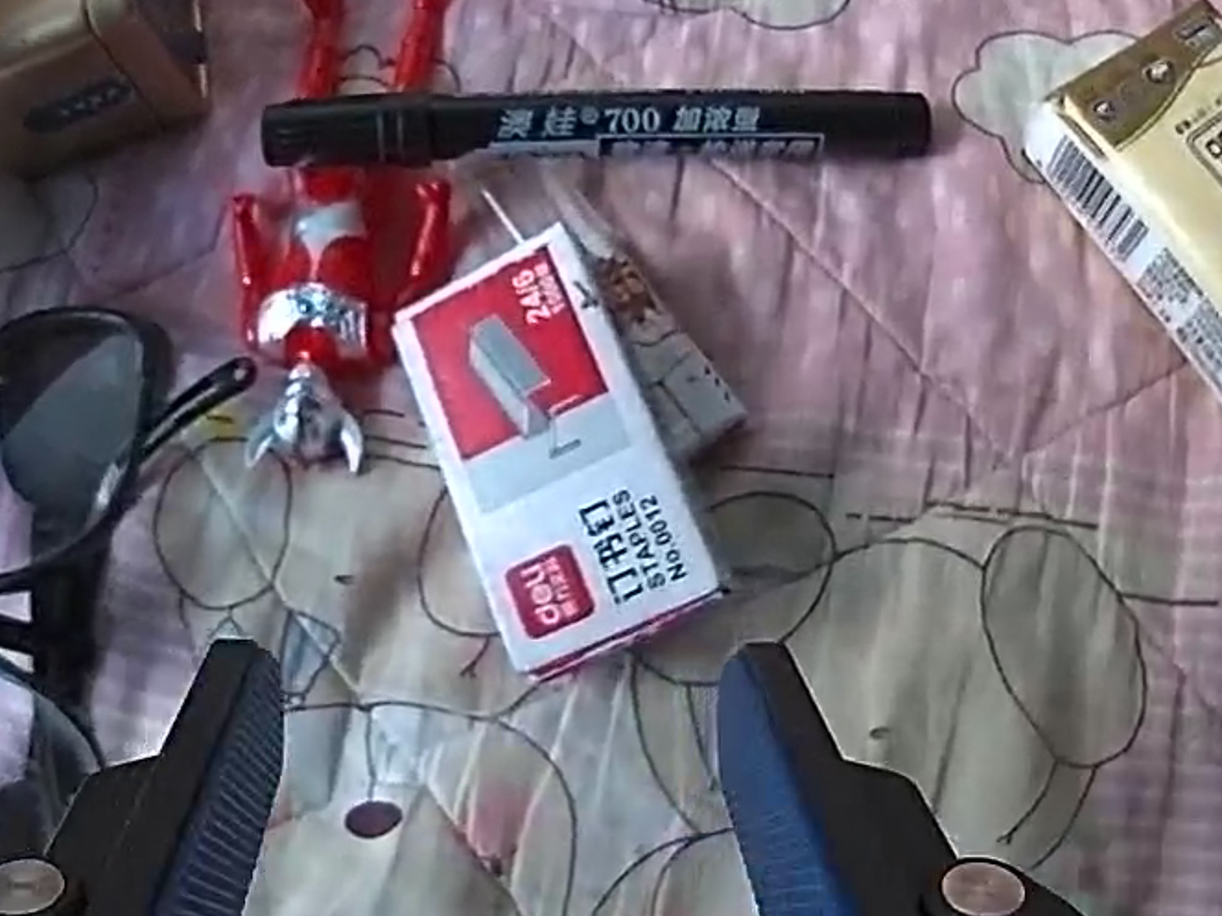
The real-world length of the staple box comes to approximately 7.1cm.
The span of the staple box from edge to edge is 3.8cm.
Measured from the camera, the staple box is 19.0cm away.
